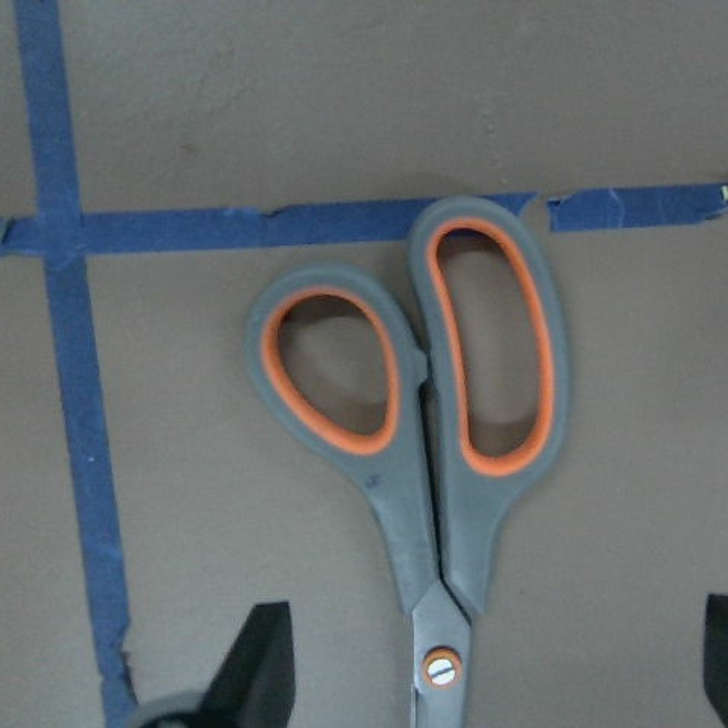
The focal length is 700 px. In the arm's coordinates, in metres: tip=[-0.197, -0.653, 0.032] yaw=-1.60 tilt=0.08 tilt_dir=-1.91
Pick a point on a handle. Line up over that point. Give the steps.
Handle: pixel (480, 484)
Going straight down, the gripper lands at: (481, 579)
Gap right in the picture: about 0.000 m
Gap up in the picture: about 0.026 m
Picture right, in the arm's axes = (cos(yaw), sin(yaw)) = (cos(-1.60), sin(-1.60)) = (-0.029, -1.000)
Picture up, in the arm's axes = (-sin(yaw), cos(yaw)) = (1.000, -0.029)
Move = gap right * picture right + gap up * picture up = 0.000 * (-0.029, -1.000) + 0.026 * (1.000, -0.029) = (0.026, -0.001) m
New position = tip + move = (-0.197, -0.653) + (0.026, -0.001) = (-0.171, -0.654) m
Length of the move = sqrt(0.026^2 + (-0.001)^2) = 0.026 m
Lined up before the move (within 0.02 m)? 0.026 >= 0.02, so no
